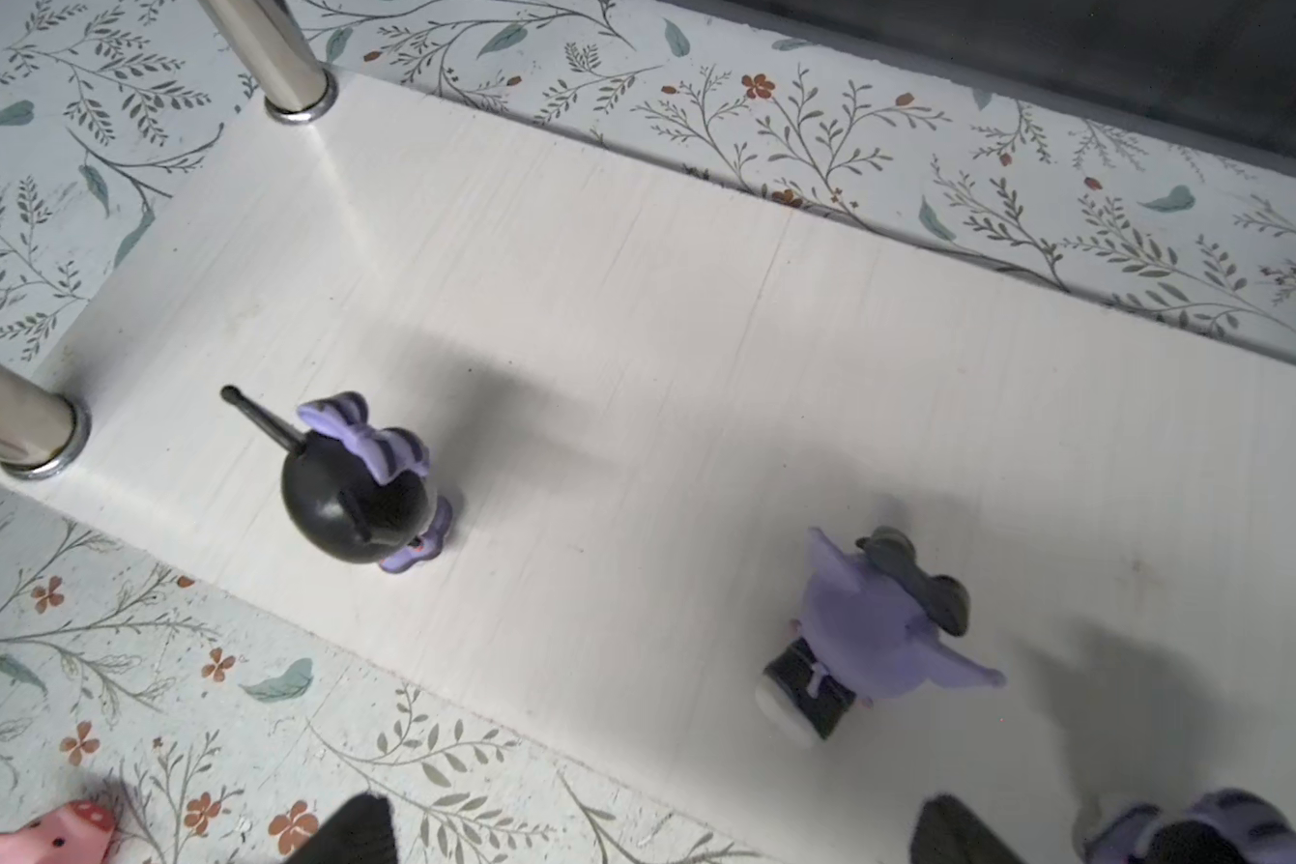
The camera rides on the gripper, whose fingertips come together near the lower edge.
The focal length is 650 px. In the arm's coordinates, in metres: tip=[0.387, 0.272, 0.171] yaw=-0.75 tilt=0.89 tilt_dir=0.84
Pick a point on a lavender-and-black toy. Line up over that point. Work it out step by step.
Lavender-and-black toy: pixel (362, 501)
Going straight down, the gripper lands at: (658, 804)
Gap right in the picture ≈ -0.071 m
Gap up in the picture ≈ 0.064 m
Picture right, in the arm's axes = (cos(yaw), sin(yaw)) = (cos(-0.75), sin(-0.75)) = (0.732, -0.682)
Picture up, in the arm's axes = (-sin(yaw), cos(yaw)) = (0.682, 0.732)
Move = gap right × picture right + gap up × picture up = -0.071 × (0.732, -0.682) + 0.064 × (0.682, 0.732) = (-0.008, 0.095) m
Goal = tip + move = (0.387, 0.272) + (-0.008, 0.095) = (0.379, 0.367) m
Distance to move = √((-0.008)² + 0.095²) = 0.095 m
Lined up already (within 0.02 m)? 0.095 ≥ 0.02, so no
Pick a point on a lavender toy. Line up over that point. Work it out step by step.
Lavender toy: pixel (878, 609)
Going straight down, the gripper lands at: (658, 804)
Gap right in the picture ≈ 0.055 m
Gap up in the picture ≈ 0.041 m
Picture right, in the arm's axes = (cos(yaw), sin(yaw)) = (cos(-0.75), sin(-0.75)) = (0.732, -0.682)
Picture up, in the arm's axes = (-sin(yaw), cos(yaw)) = (0.682, 0.732)
Move = gap right × picture right + gap up × picture up = 0.055 × (0.732, -0.682) + 0.041 × (0.682, 0.732) = (0.068, -0.007) m
Goal = tip + move = (0.387, 0.272) + (0.068, -0.007) = (0.455, 0.265) m
Distance to move = √(0.068² + (-0.007)²) = 0.068 m
Lined up already (within 0.02 m)? 0.068 ≥ 0.02, so no
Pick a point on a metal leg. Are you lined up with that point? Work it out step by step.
Metal leg: pixel (304, 94)
Going straight down, the gripper lands at: (658, 804)
Gap right in the picture ≈ -0.143 m
Gap up in the picture ≈ 0.247 m
Picture right, in the arm's axes = (cos(yaw), sin(yaw)) = (cos(-0.75), sin(-0.75)) = (0.732, -0.682)
Picture up, in the arm's axes = (-sin(yaw), cos(yaw)) = (0.682, 0.732)
Move = gap right × picture right + gap up × picture up = -0.143 × (0.732, -0.682) + 0.247 × (0.682, 0.732) = (0.064, 0.278) m
Goal = tip + move = (0.387, 0.272) + (0.064, 0.278) = (0.451, 0.550) m
Distance to move = √(0.064² + 0.278²) = 0.285 m
Lined up (within 0.02 m)? 0.285 ≥ 0.02, so no
